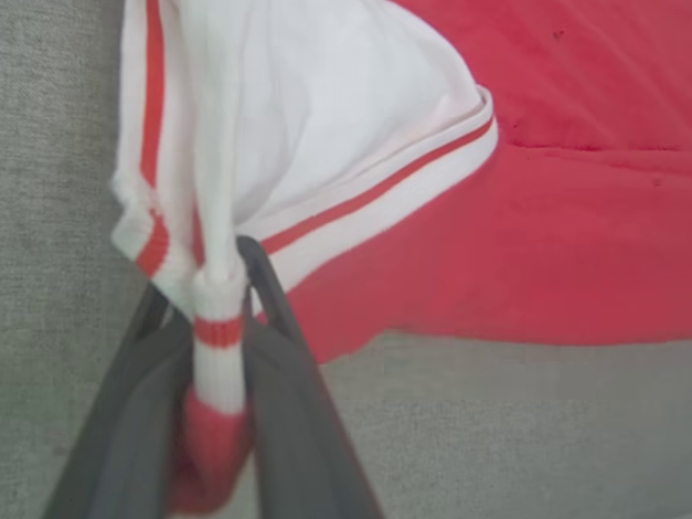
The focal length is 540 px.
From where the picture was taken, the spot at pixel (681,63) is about 33.7 cm away.
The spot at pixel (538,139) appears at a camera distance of 26.0 cm.
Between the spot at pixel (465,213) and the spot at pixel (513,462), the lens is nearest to the spot at pixel (465,213).
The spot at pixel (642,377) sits 29.9 cm from the camera.
